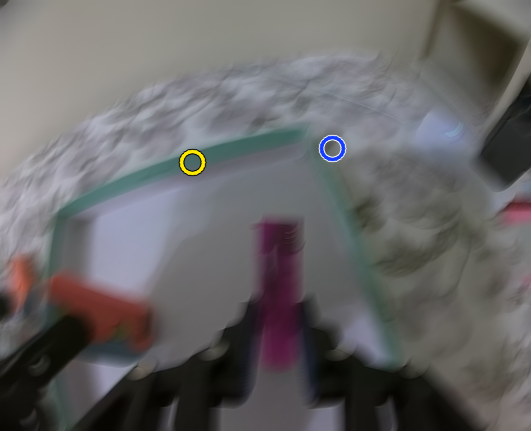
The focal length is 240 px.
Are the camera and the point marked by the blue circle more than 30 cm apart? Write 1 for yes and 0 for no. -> 0
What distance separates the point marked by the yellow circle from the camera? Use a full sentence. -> The camera sees the point marked by the yellow circle at a depth of 17.5 cm.
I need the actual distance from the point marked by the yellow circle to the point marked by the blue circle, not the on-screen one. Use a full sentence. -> The point marked by the yellow circle and the point marked by the blue circle are 11.6 cm apart.
